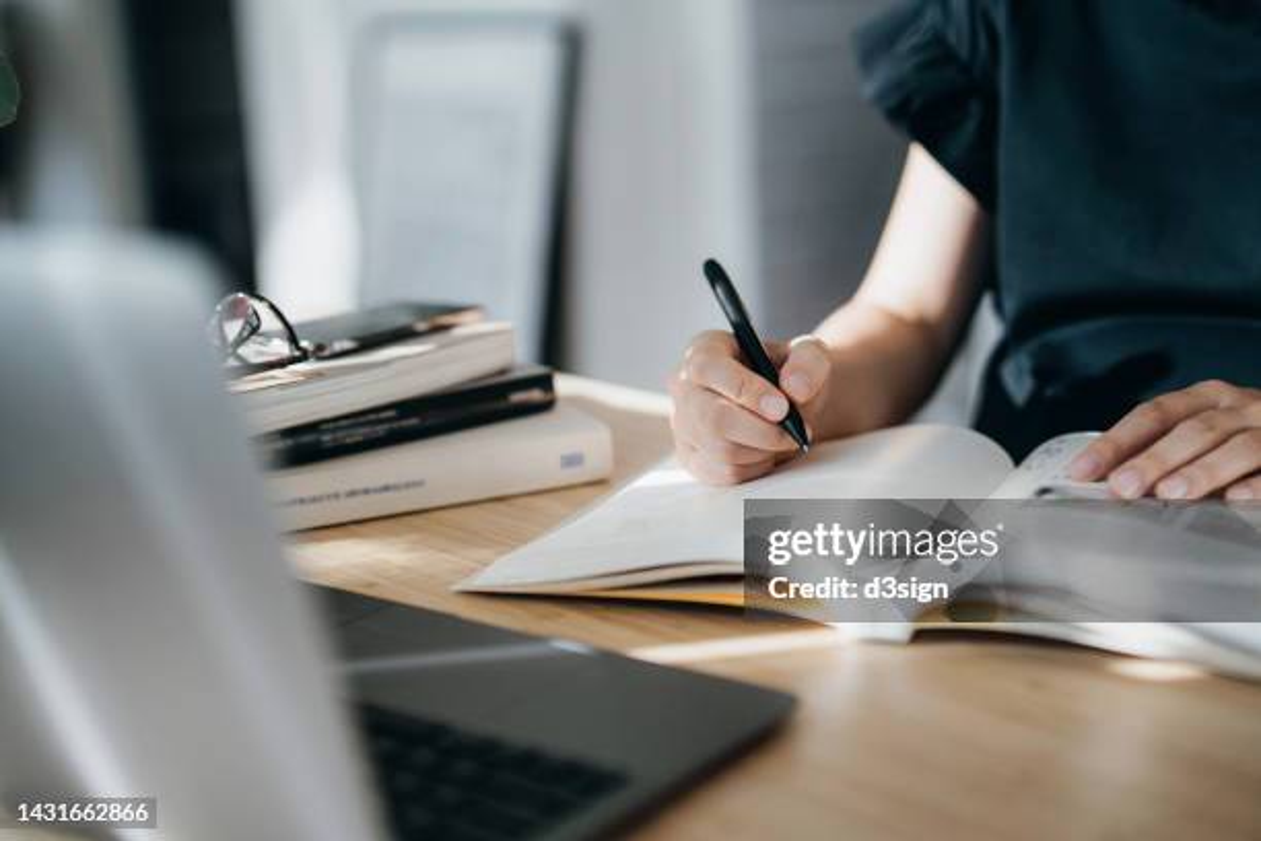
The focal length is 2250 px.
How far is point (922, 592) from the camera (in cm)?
119.1
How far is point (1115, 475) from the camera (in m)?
1.25
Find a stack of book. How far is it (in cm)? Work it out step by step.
Location: (417, 423)
Edges: (252, 427), (606, 427)
Apparent size = 606 − 252 = 354 px
True size ≈ 22.3 cm
Distance from the camera = focal length × true size / apparent size = 2250 × 22.3 / 354 = 141.7 cm
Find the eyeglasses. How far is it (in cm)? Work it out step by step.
Location: (254, 337)
Edges: (213, 316), (305, 359)
Apparent size = √((305 − 213)² + (359 − 316)²) = 102 px
True size ≈ 6.3 cm
Distance from the camera = focal length × true size / apparent size = 2250 × 6.3 / 102 = 139.0 cm
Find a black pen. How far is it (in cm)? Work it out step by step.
Location: (753, 345)
Edges: (707, 260), (808, 450)
Apparent size = √((808 − 707)² + (450 − 260)²) = 215 px
True size ≈ 13.2 cm
Distance from the camera = focal length × true size / apparent size = 2250 × 13.2 / 215 = 138.1 cm
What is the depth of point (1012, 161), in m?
1.67
